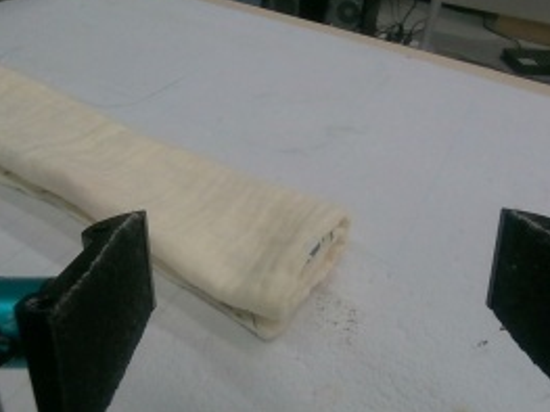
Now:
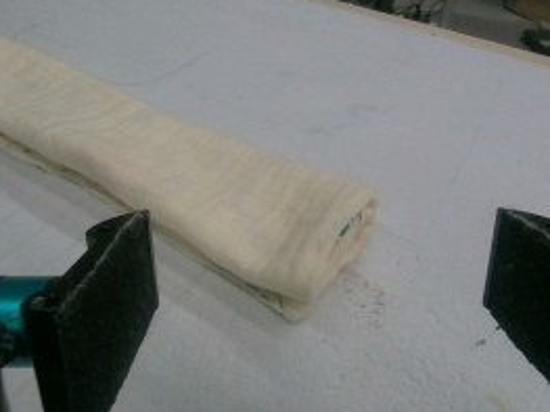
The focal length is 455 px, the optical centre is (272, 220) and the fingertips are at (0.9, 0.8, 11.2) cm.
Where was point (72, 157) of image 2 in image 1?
[50, 180]
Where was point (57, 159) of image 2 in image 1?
[36, 182]
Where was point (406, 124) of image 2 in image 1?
[381, 144]
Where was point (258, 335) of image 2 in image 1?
[232, 354]
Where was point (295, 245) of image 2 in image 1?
[268, 265]
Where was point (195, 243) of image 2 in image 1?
[170, 264]
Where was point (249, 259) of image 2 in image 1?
[223, 279]
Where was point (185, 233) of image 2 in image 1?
[160, 253]
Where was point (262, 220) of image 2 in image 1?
[236, 240]
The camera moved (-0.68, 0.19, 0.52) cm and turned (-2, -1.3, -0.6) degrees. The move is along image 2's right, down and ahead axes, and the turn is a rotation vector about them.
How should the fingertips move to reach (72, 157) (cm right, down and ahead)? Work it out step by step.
Match in image 1: (50, 180)
Lens distortion: small, but the point shifts too little to triangulate reliably
Estimated depth ≈ 22.3 cm
Right of the camera = (x − centre x) × depth / focal length = (72 − 272) × 22.3 / 455 = -9.8 cm
Down from the camera = (y − centre y) × depth / focal length = (157 − 220) × 22.3 / 455 = -3.1 cm
Offset = (right, down, depth) − fingertips = (-9.8, -3.1, 22.3) − (0.9, 0.8, 11.2) = (-10.7, -3.9, 11.1) cm
Between the fingers? no
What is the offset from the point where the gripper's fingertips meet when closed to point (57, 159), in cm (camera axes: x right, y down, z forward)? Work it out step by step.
Match in image 1: (36, 182)
Lens distortion: small
Without the rotation = (36, 182) rotated by (2, 1.3, 0.6) degrees = (49, 164)
Parallax in x = 49 − 57 = -8 px, too small to triangulate
Estimated depth ≈ 22.9 cm
Right of the camera = (x − centre x) × depth / focal length = (57 − 272) × 22.9 / 455 = -10.8 cm
Down from the camera = (y − centre y) × depth / focal length = (159 − 220) × 22.9 / 455 = -3.1 cm
Offset = (right, down, depth) − fingertips = (-10.8, -3.1, 22.9) − (0.9, 0.8, 11.2) = (-11.7, -3.9, 11.7) cm
Between the fingers? no
